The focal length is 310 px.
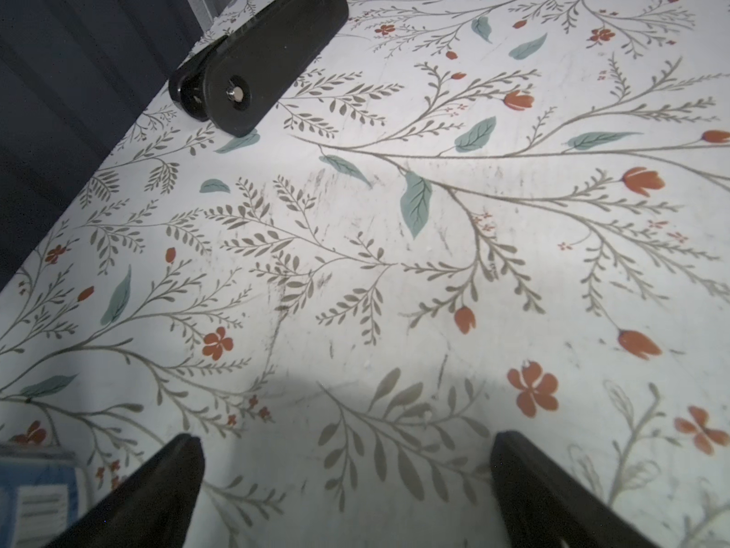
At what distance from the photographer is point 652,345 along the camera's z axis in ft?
0.375

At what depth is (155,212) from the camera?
0.183 metres

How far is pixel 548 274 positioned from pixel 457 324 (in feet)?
0.139

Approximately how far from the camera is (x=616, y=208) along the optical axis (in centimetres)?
14.2

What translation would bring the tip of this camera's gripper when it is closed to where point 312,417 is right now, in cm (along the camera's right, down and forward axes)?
(-1.4, 0.1, 2.1)

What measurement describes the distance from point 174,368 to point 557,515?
5.63 inches

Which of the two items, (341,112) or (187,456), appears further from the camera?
(341,112)

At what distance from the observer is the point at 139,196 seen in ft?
0.630

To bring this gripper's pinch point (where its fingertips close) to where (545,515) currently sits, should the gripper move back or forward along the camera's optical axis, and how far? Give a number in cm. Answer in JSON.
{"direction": "back", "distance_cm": 1.9}

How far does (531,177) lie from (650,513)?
0.125 metres

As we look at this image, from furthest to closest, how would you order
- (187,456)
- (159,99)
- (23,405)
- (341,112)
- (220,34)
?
1. (220,34)
2. (159,99)
3. (341,112)
4. (23,405)
5. (187,456)

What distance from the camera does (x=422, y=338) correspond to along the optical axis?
0.126 meters

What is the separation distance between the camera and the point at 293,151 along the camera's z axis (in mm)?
192

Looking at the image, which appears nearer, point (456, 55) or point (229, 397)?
point (229, 397)

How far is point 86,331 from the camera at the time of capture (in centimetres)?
14.8

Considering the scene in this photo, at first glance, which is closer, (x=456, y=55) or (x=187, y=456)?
(x=187, y=456)

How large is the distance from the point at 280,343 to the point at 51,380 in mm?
117

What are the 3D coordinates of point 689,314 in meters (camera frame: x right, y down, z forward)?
(0.115, 0.013, 0.118)

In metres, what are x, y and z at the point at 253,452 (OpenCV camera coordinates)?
(-0.042, 0.063, 0.113)

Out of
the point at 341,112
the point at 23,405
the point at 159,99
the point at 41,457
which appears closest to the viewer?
the point at 41,457

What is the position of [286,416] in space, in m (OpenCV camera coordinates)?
(-0.031, 0.052, 0.118)

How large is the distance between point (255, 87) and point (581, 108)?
7.65 inches

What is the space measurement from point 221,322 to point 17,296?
0.139 metres

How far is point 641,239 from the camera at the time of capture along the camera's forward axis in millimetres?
133

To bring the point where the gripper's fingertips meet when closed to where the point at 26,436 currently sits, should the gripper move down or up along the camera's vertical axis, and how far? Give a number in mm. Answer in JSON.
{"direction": "down", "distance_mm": 18}

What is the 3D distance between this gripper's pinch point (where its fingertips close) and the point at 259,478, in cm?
3.9

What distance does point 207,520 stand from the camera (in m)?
0.104
